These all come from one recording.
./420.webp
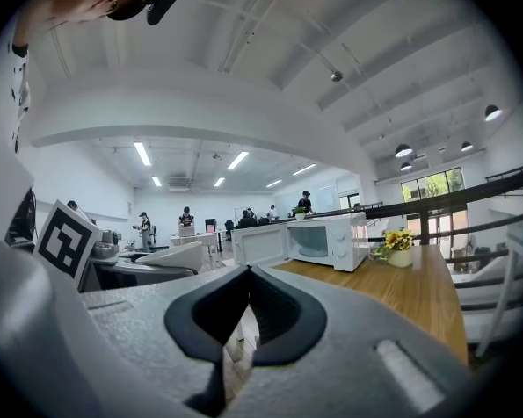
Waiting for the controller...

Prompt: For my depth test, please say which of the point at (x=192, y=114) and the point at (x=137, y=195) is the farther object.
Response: point at (x=137, y=195)

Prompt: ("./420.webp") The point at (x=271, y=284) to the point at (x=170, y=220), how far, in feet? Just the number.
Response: 20.3

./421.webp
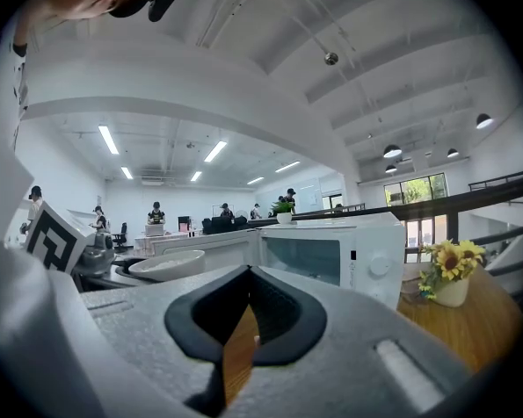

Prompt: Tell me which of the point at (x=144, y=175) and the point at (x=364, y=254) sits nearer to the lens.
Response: point at (x=364, y=254)

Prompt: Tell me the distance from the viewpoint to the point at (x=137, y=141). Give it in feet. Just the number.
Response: 8.2

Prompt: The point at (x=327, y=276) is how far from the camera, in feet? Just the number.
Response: 1.5

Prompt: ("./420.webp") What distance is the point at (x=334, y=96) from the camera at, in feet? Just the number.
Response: 7.8

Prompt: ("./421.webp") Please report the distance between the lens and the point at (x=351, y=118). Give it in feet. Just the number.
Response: 9.5

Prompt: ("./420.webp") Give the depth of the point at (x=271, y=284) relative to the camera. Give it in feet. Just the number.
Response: 0.3

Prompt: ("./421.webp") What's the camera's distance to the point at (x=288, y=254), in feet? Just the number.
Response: 2.1

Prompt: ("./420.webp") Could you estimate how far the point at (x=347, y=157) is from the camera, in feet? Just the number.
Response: 10.8

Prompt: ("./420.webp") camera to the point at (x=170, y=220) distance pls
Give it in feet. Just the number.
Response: 16.1

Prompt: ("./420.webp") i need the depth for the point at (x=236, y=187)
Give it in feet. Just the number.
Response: 17.5

